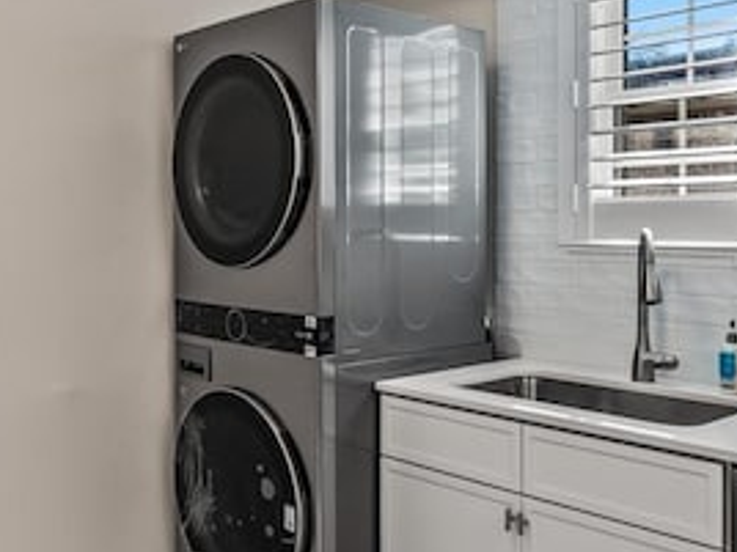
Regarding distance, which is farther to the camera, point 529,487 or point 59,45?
point 59,45

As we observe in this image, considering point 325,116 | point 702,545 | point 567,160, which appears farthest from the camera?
point 567,160

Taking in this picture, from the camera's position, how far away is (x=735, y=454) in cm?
186

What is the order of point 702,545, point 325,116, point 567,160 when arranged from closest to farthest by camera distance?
point 702,545
point 325,116
point 567,160

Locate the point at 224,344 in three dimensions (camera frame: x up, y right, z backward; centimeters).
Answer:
(-20, -44, -280)

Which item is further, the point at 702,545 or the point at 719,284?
the point at 719,284

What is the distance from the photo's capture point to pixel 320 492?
2.53 meters

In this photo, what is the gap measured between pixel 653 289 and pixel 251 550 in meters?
1.35

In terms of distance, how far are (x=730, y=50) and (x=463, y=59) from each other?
76 centimetres

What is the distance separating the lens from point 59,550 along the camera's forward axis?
9.16 ft

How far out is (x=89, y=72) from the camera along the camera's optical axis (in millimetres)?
2789

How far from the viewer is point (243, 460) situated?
274 cm

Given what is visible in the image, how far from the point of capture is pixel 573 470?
84.7 inches

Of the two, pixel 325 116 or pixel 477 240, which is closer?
pixel 325 116

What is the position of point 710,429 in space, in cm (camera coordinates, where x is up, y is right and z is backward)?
(-32, 72, -206)

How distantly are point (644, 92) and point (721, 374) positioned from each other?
82 cm

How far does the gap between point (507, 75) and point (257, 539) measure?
163cm

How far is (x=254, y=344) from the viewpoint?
2684 millimetres

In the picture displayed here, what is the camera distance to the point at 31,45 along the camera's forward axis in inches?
104

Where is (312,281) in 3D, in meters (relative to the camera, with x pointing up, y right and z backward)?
(-0.01, -0.15, -2.49)

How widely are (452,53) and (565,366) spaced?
1008 mm

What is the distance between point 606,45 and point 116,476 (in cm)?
199

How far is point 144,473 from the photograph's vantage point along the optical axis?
2.99 meters
